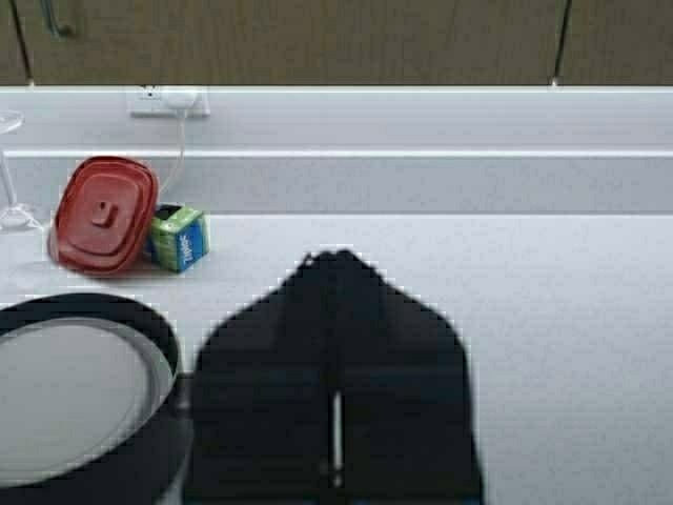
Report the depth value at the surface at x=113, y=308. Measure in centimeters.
I'd say 64.2 cm.
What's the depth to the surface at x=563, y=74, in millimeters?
It's 546 mm away.
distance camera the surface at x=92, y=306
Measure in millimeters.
It's roughly 643 mm from the lens.
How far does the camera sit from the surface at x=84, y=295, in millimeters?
649 mm or so.
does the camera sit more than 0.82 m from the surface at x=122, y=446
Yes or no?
No.
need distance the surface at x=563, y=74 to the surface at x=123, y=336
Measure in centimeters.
roughly 45.8 cm
